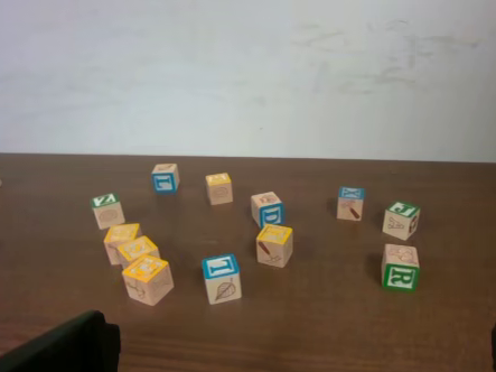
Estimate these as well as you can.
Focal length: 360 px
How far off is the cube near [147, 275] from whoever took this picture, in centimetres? ~32.6 cm
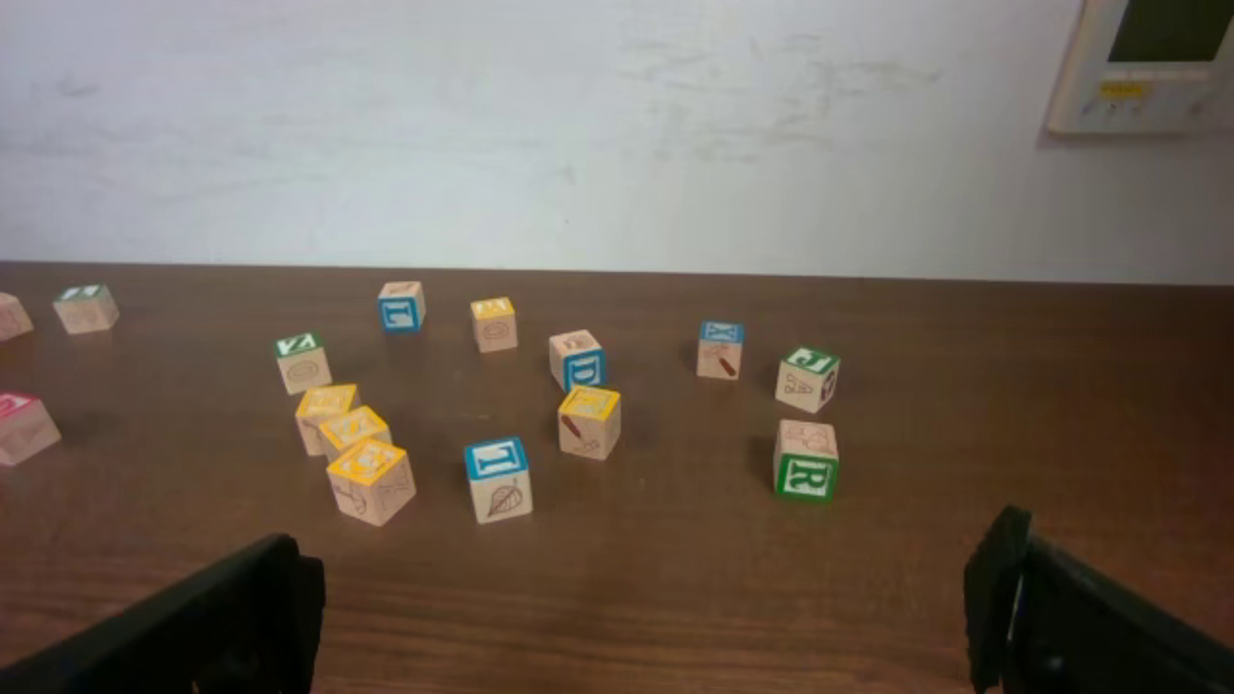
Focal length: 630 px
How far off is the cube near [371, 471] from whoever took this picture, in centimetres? ~32.8 cm
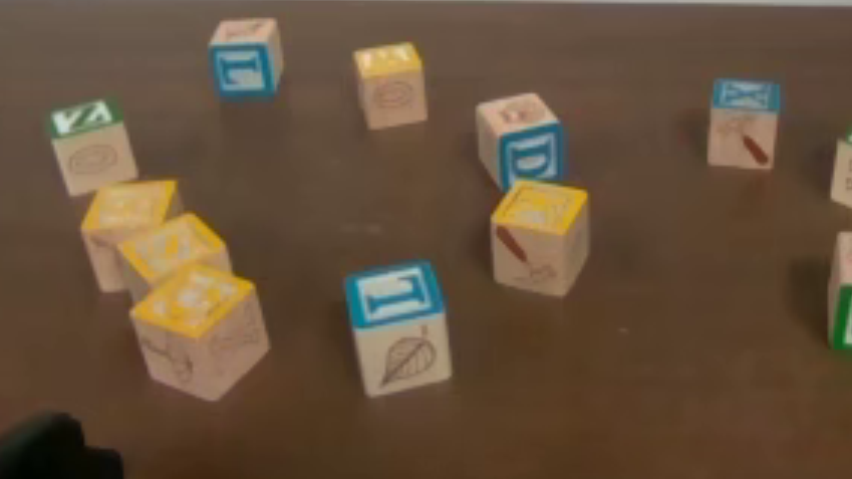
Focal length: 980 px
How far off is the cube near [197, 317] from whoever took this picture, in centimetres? ~32.6 cm
